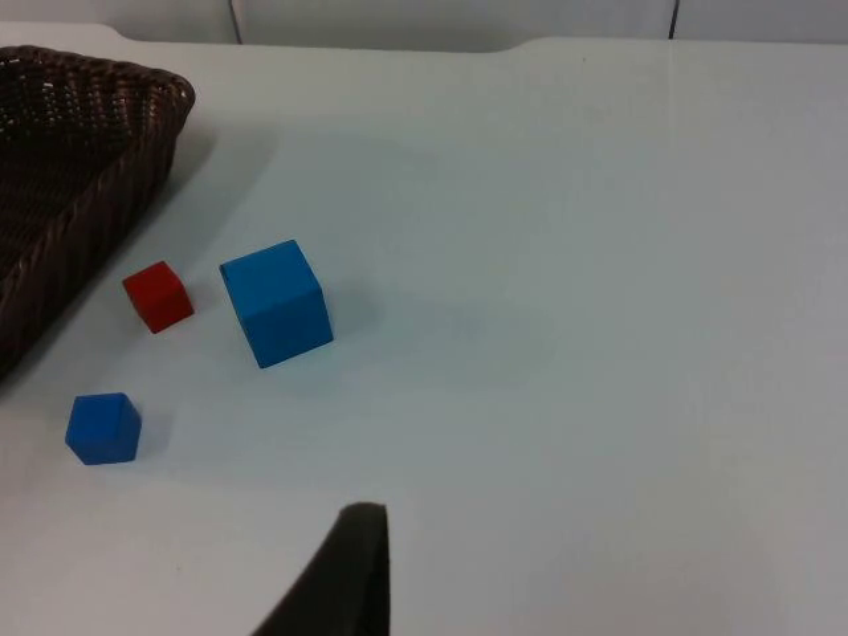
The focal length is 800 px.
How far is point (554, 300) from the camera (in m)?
0.521
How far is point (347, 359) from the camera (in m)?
0.497
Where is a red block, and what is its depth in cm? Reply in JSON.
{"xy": [157, 293], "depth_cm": 50.6}
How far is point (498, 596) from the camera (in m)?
0.395
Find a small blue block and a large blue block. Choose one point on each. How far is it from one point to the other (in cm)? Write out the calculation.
Small blue block: at (104, 425), depth: about 44.2 cm
Large blue block: at (273, 301), depth: about 46.6 cm
Gap in the image plane: about 11.1 cm
Depth gap = 46.6 - 44.2 = 2.4 cm
Straight-line distance = sqrt(gap in the image plane^2 + depth gap^2) = sqrt(11.1^2 + 2.4^2) = 11.4 cm
